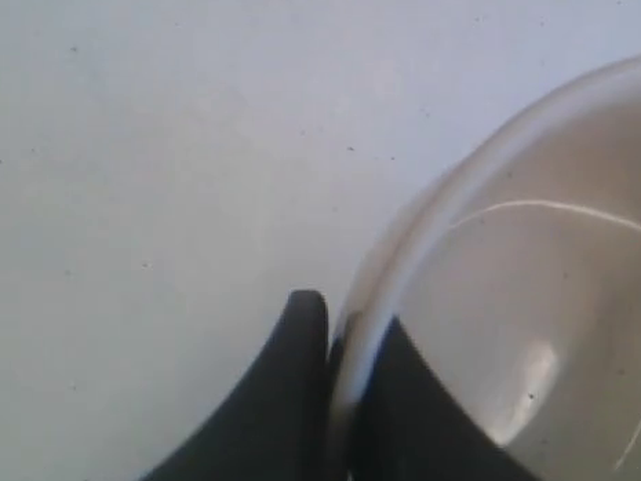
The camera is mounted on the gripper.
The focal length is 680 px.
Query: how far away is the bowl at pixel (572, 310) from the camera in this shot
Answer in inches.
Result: 7 in.
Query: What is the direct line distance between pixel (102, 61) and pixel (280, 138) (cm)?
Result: 5 cm.
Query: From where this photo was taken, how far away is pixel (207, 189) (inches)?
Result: 7 in.
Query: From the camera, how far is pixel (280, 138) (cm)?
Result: 18 cm.
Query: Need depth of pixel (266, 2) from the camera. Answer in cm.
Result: 17 cm.
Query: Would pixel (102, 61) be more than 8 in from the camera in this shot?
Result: No.
